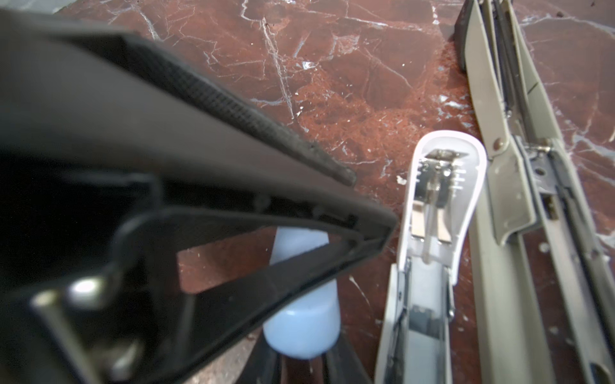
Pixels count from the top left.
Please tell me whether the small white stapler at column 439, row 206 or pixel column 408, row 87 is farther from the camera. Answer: pixel column 408, row 87
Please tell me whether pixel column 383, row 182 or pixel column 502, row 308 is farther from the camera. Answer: pixel column 383, row 182
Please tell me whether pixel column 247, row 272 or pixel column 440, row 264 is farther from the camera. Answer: pixel column 247, row 272
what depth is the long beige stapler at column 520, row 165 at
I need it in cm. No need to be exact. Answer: roughly 10 cm
